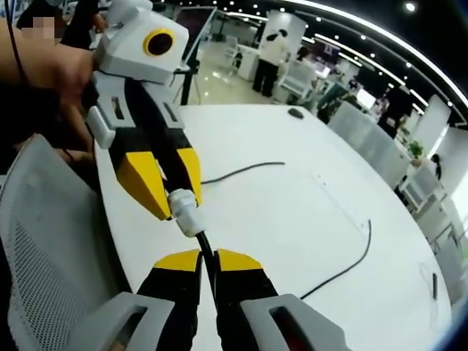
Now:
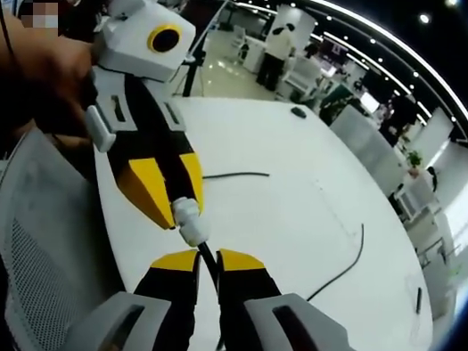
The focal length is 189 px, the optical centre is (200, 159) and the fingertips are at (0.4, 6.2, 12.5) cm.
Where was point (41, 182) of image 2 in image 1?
[45, 184]
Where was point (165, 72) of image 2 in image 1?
[162, 74]
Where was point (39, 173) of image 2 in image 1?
[43, 175]
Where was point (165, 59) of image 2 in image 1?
[161, 61]
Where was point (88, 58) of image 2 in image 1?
[90, 64]
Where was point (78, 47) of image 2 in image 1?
[79, 54]
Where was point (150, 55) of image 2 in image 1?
[146, 59]
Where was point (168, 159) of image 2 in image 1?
[165, 153]
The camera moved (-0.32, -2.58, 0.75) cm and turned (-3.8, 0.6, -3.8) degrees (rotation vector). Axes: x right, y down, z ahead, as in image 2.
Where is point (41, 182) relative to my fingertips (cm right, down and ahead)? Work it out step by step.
In image 1: (45, 184)
Lens distortion: too large to triangulate
Depth ≈ 20.6 cm
Right of the camera ≈ -23.8 cm
Down from the camera ≈ 3.4 cm
Offset = (right, down, depth) - fingertips = (-23.8, 3.4, 20.6) - (0.4, 6.2, 12.5) = (-24.2, -2.8, 8.1) cm
Between the fingers? no
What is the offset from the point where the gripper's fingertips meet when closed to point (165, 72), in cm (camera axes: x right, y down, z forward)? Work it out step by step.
In image 1: (162, 74)
Lens distortion: too large to triangulate
Depth ≈ 15.9 cm
Right of the camera ≈ -3.3 cm
Down from the camera ≈ -8.0 cm
Offset = (right, down, depth) - fingertips = (-3.3, -8.0, 15.9) - (0.4, 6.2, 12.5) = (-3.7, -14.2, 3.4) cm
Between the fingers? no
